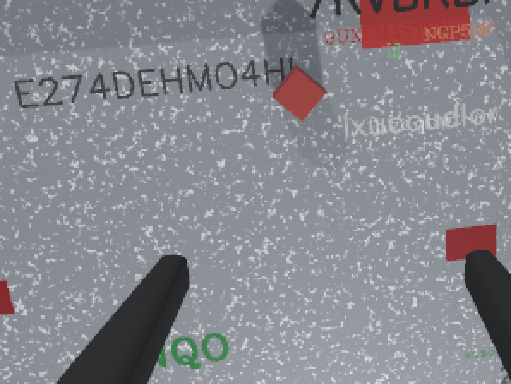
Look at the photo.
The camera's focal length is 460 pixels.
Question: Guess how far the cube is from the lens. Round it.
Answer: 26 centimetres

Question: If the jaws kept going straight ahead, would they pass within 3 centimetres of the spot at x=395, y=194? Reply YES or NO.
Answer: NO

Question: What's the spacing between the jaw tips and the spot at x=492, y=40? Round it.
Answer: 22 centimetres

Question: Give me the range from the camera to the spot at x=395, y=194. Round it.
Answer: 30 centimetres

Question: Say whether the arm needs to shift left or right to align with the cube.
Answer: left

